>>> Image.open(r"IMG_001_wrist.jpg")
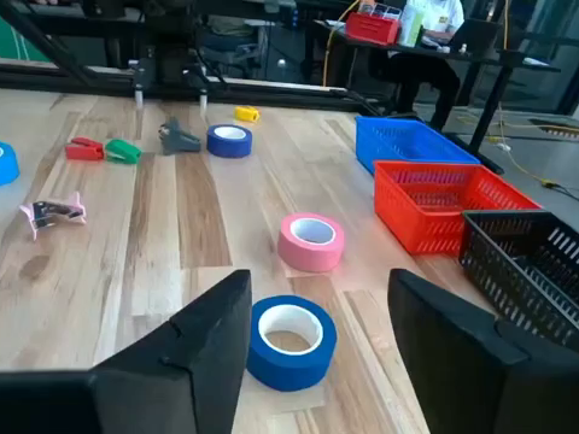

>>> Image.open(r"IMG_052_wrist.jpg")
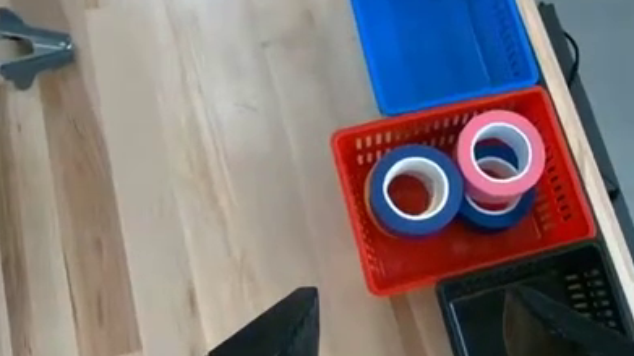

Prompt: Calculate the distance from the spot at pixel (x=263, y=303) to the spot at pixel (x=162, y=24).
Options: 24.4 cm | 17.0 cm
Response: 24.4 cm

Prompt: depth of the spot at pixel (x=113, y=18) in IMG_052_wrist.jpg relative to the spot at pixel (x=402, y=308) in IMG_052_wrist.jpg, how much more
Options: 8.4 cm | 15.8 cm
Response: 8.4 cm

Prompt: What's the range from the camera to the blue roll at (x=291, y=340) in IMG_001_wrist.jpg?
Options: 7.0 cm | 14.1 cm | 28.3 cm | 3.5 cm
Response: 28.3 cm

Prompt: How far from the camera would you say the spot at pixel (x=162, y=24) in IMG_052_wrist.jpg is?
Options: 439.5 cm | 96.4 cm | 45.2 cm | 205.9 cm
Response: 45.2 cm

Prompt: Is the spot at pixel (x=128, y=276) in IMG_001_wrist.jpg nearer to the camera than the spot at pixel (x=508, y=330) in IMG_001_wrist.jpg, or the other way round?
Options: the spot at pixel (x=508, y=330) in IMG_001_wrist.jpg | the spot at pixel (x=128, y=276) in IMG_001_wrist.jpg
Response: the spot at pixel (x=508, y=330) in IMG_001_wrist.jpg

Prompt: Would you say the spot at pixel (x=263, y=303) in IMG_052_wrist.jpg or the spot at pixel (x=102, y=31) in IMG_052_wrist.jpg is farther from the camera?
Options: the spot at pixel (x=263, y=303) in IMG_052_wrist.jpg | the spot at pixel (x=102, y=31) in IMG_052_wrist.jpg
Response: the spot at pixel (x=102, y=31) in IMG_052_wrist.jpg

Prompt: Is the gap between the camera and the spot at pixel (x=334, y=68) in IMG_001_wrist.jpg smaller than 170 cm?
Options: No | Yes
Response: No

